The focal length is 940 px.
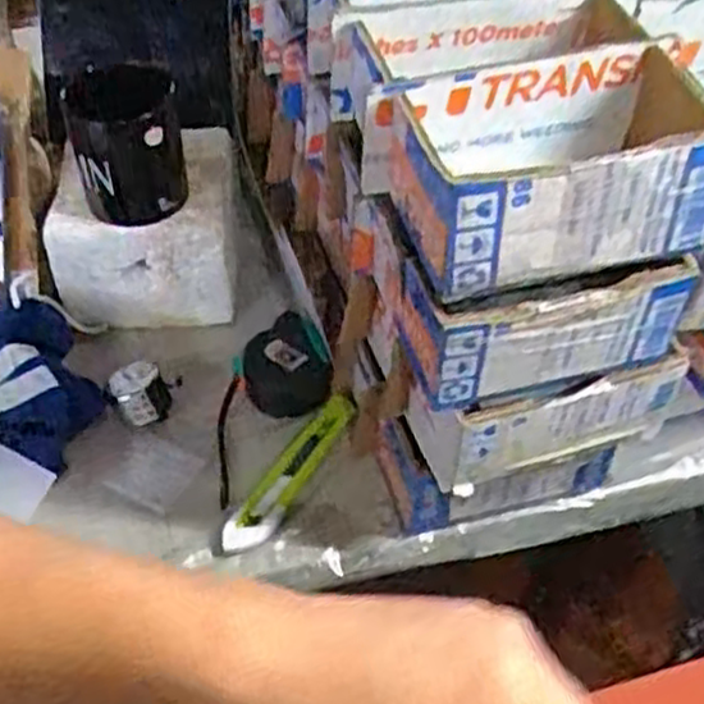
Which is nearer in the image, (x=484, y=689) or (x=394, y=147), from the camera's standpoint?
(x=484, y=689)

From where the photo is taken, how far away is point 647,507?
0.741 meters

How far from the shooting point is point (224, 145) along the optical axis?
32.37 inches

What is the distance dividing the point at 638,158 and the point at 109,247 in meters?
0.453

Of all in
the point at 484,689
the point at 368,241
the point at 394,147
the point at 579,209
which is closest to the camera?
the point at 484,689

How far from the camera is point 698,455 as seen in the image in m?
0.740

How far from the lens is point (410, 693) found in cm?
28.7

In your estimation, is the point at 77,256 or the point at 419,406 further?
the point at 77,256

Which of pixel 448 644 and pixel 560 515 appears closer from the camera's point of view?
pixel 448 644

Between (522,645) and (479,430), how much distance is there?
26.9 centimetres

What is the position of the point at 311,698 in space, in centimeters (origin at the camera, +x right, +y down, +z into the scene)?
(-1.2, 10.5, 28.7)

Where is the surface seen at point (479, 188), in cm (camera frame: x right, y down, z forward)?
(6.1, -7.8, 44.7)

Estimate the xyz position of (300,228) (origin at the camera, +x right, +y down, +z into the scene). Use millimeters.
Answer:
(-43, -103, 783)

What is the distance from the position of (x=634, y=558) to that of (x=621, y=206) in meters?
0.537

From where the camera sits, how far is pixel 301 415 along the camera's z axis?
77.8 cm

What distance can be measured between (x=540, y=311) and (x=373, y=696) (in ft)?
0.891

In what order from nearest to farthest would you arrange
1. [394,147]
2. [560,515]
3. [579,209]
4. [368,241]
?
[579,209], [394,147], [368,241], [560,515]

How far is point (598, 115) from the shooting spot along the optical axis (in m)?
0.553

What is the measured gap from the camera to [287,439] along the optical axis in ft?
2.464

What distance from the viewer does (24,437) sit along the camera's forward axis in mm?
720

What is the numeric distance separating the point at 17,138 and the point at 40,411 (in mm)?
253

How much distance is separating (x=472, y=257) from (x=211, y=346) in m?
0.423

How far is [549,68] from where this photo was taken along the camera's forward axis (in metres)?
0.520
